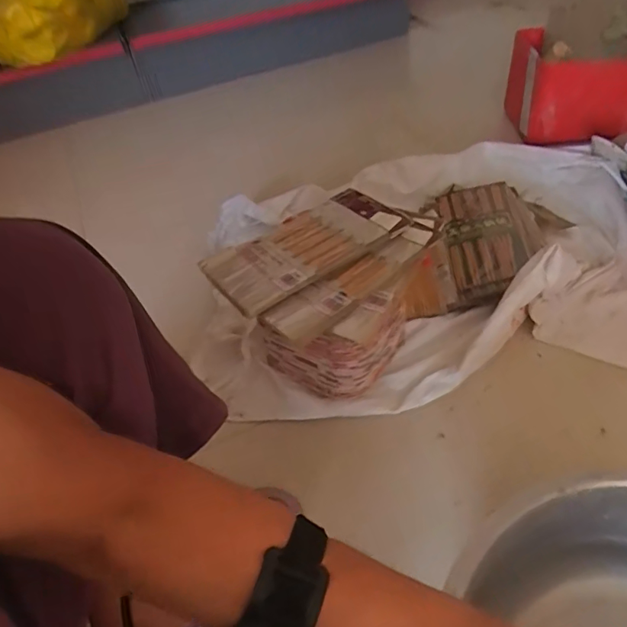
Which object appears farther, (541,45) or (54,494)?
(541,45)

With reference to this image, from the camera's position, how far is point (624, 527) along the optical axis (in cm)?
48.4

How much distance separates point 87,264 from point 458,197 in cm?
76.9

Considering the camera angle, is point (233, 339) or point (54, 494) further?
point (233, 339)

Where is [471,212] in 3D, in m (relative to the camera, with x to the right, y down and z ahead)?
(0.294, -0.188, 0.901)

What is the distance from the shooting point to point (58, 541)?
222 mm

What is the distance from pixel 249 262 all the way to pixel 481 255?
43.0 centimetres

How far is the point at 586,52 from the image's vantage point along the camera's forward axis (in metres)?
1.156

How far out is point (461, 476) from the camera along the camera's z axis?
23.91 inches

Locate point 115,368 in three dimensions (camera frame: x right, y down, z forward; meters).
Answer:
(-0.145, 0.040, 0.354)

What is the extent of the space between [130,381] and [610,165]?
3.422 ft

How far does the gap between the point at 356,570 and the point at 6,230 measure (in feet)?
0.890

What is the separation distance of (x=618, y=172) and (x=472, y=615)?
1.025 metres

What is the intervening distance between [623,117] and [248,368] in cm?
105.6

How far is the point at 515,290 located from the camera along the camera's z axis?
659 mm

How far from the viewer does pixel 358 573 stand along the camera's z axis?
262mm

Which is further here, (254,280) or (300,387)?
(300,387)

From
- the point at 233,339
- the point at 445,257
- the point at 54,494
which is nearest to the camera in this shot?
the point at 54,494

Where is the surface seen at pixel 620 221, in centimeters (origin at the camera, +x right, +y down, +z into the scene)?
(56.7, -17.0, 89.5)

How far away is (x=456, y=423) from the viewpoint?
658 millimetres

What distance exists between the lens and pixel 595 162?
996mm

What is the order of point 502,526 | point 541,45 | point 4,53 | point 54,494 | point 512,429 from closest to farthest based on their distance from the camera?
point 54,494
point 502,526
point 512,429
point 541,45
point 4,53

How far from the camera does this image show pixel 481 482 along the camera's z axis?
0.601 m
